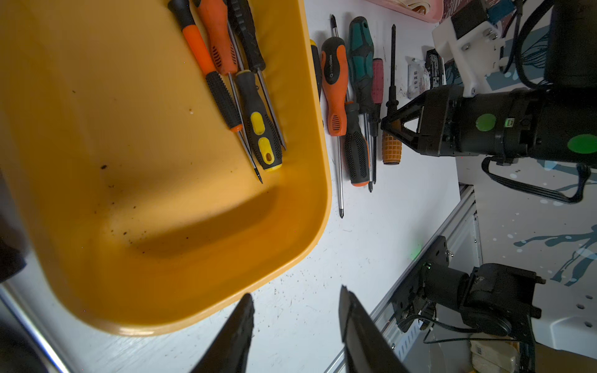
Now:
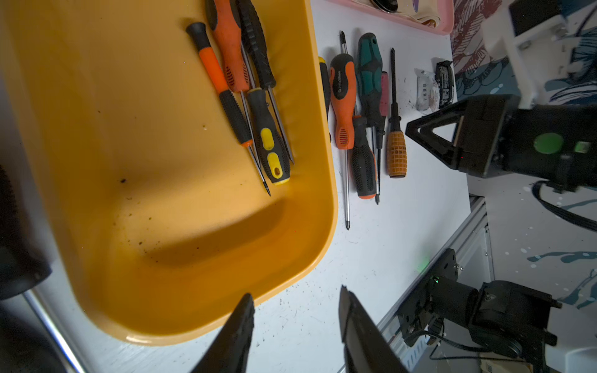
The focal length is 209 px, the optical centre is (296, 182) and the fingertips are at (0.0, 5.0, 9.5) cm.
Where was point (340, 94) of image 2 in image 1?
[332, 79]
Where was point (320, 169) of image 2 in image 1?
[313, 154]
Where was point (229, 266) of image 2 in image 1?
[220, 255]
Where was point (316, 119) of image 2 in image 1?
[308, 100]
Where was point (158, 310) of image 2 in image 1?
[146, 300]
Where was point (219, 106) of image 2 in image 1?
[206, 88]
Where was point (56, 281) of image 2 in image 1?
[31, 275]
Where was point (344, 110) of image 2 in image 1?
[335, 96]
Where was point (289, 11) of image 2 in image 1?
out of view
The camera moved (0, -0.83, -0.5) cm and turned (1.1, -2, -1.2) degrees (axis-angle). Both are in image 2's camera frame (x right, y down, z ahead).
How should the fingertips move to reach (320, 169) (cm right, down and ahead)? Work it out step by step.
Same point in image 1: (313, 154)
Lens distortion: small, but non-square pixels can throw off triangulation
Depth ≈ 17.7 cm
Right of the camera = (x - centre x) * depth / focal length = (320 - 296) * 17.7 / 209 = 2.0 cm
Down from the camera = (y - centre y) * depth / focal length = (169 - 182) * 17.7 / 209 = -1.1 cm
From the fingertips = (right, down, depth) - fingertips = (2.0, -1.1, 17.7) - (0.0, 5.0, 9.5) = (2.0, -6.1, 8.2) cm
Is that point where the fingertips would close? no
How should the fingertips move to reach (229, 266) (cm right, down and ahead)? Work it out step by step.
Same point in image 1: (220, 255)
Lens distortion: small
With the camera's turn undone = (220, 255) rotated by (-1.1, 2, 1.2) degrees = (226, 257)
Disparity in y = 257 - 266 = -9 px, too small to triangulate
Depth ≈ 17.7 cm
Right of the camera ≈ -5.7 cm
Down from the camera ≈ 6.6 cm
From the fingertips = (right, down, depth) - fingertips = (-5.7, 6.6, 17.7) - (0.0, 5.0, 9.5) = (-5.7, 1.6, 8.2) cm
Is that point where the fingertips would close? no
